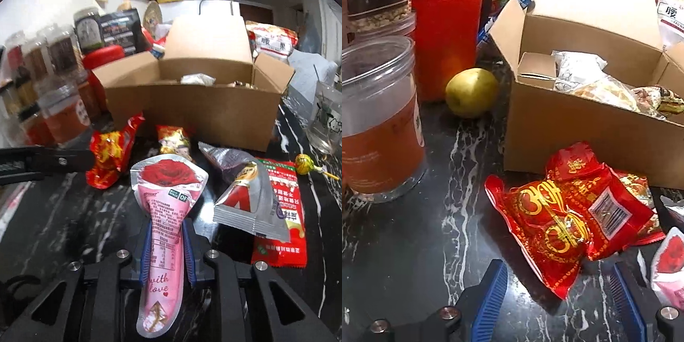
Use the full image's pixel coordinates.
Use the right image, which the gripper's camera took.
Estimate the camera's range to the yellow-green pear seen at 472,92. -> 229mm from the camera.
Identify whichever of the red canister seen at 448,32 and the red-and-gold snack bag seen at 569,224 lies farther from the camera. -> The red canister.
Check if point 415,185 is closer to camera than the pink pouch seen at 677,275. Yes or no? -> no
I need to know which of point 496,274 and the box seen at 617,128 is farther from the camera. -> The box seen at 617,128 is the more distant one.
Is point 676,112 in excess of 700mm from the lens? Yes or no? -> no
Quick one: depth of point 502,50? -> Roughly 148mm from the viewpoint.
